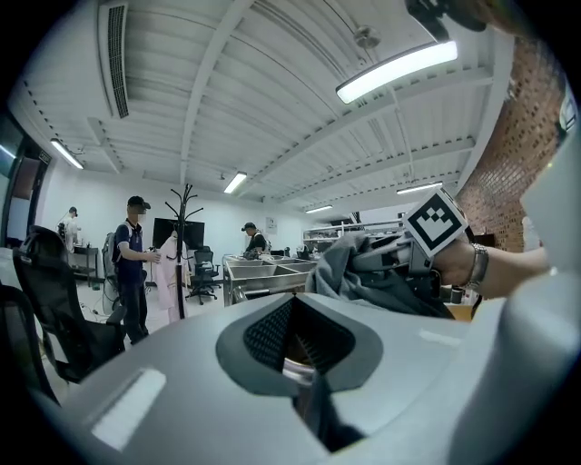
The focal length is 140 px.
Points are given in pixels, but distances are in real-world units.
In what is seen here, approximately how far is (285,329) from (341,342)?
0.047 m

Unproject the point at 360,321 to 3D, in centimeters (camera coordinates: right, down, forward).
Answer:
(3.6, 5.0, 5.9)

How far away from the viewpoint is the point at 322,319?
0.071 meters

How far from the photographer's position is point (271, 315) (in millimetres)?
74

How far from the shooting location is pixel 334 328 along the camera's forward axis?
62 mm

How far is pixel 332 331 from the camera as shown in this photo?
2.51 inches

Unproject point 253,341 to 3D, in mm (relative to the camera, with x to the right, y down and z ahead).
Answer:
(-21, 62, 60)

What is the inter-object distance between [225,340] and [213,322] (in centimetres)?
1.6

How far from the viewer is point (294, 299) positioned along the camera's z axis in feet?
0.315

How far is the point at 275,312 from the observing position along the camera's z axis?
0.078 meters

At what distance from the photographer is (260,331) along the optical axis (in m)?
0.066

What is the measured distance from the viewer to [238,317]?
6.7 centimetres

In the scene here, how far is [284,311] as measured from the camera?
0.286 ft

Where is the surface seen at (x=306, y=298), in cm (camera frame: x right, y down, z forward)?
(1.1, 5.3, 9.3)
